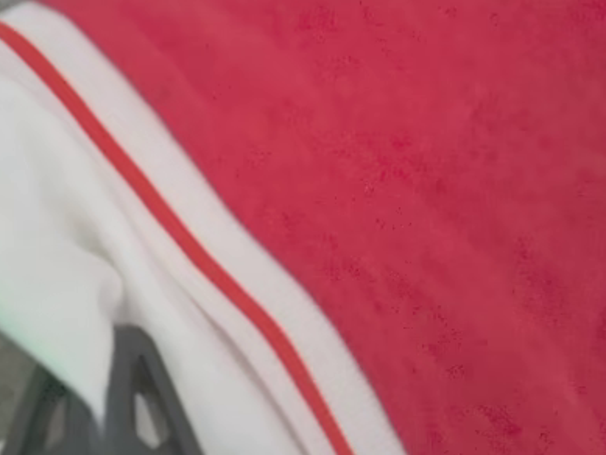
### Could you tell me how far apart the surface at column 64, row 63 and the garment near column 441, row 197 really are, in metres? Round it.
Approx. 0.07 metres

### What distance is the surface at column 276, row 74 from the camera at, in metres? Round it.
Approx. 0.15 metres

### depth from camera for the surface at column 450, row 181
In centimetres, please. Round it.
Approx. 16 centimetres

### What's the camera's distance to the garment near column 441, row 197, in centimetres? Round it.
Approx. 15 centimetres

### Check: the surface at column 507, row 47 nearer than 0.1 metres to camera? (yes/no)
No

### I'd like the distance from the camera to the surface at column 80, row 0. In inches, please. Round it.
Approx. 6 inches

